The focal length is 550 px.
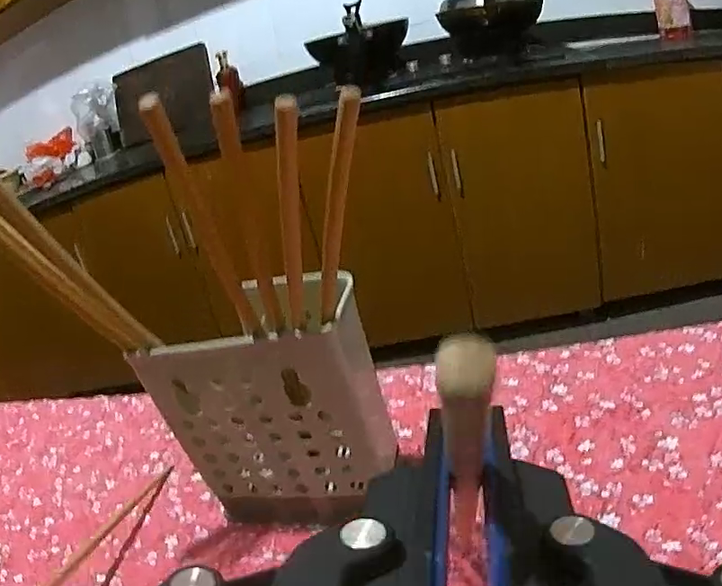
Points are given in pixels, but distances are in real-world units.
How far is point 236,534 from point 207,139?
1308 mm

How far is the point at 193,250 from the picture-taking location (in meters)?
1.556

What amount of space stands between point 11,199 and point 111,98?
1.971 meters

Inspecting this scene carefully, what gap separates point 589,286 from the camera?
1.476m

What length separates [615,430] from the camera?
0.332m

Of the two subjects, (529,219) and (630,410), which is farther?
(529,219)

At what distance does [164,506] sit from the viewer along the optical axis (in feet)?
1.256

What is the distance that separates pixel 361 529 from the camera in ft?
0.262

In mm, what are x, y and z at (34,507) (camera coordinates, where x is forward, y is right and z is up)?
(412, -306, -188)

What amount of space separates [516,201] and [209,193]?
82.5 cm

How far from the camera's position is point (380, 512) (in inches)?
3.46

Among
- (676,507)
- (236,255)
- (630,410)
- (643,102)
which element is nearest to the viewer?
(676,507)

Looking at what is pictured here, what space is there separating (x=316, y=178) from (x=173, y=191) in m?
0.418

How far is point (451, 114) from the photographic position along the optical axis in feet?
4.286

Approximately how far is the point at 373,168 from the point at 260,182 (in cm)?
30.6

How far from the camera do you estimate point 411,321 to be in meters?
1.582

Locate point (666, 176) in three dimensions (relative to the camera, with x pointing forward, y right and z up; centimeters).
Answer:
(128.9, 80.5, 31.7)

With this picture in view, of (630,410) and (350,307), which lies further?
(630,410)

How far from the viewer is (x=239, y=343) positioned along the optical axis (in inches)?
10.66

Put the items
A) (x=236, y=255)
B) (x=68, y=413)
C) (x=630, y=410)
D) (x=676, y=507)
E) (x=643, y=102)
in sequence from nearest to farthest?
(x=676, y=507) < (x=630, y=410) < (x=68, y=413) < (x=643, y=102) < (x=236, y=255)

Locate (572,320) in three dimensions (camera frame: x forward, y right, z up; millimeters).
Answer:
(1565, 628, -83)

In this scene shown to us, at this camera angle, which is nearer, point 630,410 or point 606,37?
point 630,410

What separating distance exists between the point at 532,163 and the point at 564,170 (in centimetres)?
8.6
